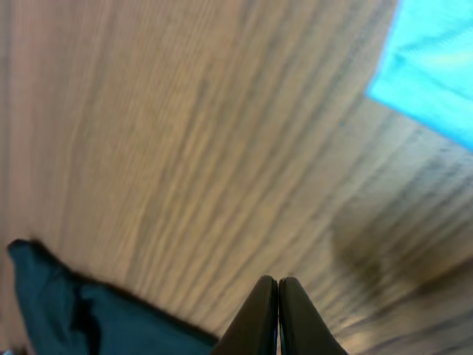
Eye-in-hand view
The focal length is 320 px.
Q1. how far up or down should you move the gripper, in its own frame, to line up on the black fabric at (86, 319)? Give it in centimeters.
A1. Down by 17.2 cm

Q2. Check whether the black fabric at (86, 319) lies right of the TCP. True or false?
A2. False

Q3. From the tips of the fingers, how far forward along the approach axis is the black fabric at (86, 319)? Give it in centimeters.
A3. ~13.8 cm

